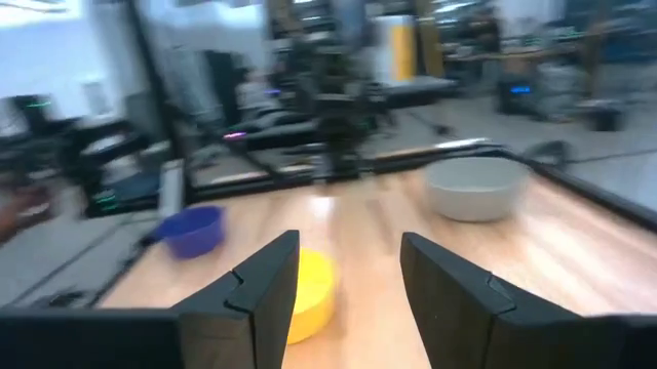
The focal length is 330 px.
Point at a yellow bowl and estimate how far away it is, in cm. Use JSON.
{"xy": [315, 282], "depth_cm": 38.7}
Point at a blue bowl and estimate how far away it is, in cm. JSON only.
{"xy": [195, 219], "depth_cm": 59.4}
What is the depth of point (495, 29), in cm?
433.5
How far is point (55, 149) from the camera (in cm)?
60.3
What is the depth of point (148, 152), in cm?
82.4
